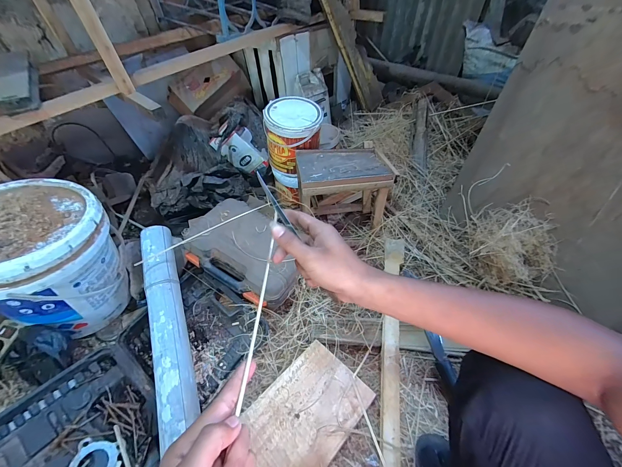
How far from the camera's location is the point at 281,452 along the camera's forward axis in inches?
21.42

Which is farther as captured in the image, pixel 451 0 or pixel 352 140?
pixel 451 0

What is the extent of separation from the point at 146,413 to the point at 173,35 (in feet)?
4.172

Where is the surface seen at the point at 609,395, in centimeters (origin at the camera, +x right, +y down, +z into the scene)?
(25.7, 13.9, 23.2)

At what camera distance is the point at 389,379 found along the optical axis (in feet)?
2.049

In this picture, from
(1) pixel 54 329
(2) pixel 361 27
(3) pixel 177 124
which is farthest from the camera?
(2) pixel 361 27

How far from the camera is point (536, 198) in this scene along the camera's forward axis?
0.657m

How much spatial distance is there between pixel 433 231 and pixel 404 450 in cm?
54.3

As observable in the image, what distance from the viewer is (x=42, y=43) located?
97.6cm

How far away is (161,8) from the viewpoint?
3.573ft

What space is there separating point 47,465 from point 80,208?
538 mm

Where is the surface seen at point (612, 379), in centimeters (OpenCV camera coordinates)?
(26.2, 12.6, 23.4)

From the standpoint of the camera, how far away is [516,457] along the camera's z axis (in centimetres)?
26.7

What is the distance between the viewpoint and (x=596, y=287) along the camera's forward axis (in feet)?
2.127

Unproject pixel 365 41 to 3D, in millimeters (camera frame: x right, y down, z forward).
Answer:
(354, -1235, 1739)

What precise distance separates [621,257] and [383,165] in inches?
21.87

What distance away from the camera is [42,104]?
67.5 cm

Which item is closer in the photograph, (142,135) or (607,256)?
(607,256)

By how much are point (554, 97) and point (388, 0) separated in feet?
4.747

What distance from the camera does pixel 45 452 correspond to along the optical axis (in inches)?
21.42

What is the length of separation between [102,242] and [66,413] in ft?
1.244

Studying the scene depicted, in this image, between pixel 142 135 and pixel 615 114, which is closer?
pixel 615 114

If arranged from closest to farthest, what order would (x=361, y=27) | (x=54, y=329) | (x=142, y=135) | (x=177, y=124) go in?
1. (x=54, y=329)
2. (x=177, y=124)
3. (x=142, y=135)
4. (x=361, y=27)
